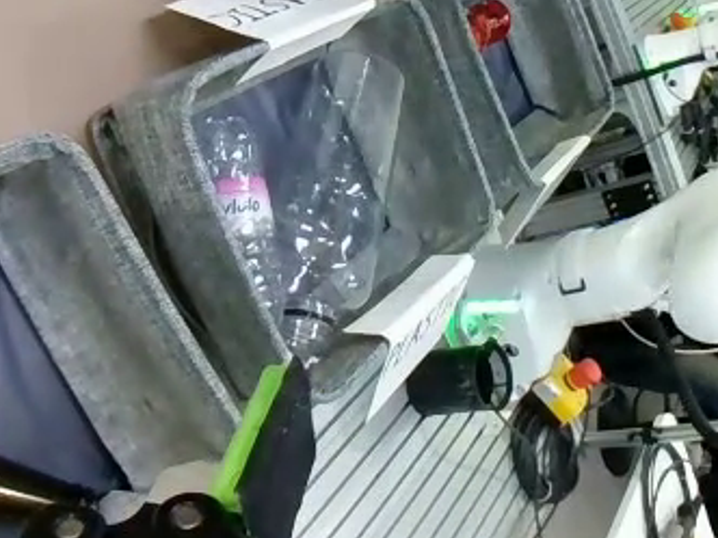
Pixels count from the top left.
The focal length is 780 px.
Say the depth of the surface at column 427, row 396.
=> 911 mm.
depth from camera for the surface at column 714, row 145
=> 2130 mm.
Depth to the surface at column 107, row 126, please.
=> 496 mm.
Is the surface at column 548, row 119 nearer than 500 mm to the camera or not? True or false?
=> False.
what is distance of the surface at column 628, row 141 to the camera
=> 2012 mm.
nearer the camera? the surface at column 550, row 24 or the surface at column 143, row 167
=> The surface at column 143, row 167.
Compute the norm of the vector from the surface at column 143, row 167 to the surface at column 714, row 145.
=> 2060 mm.
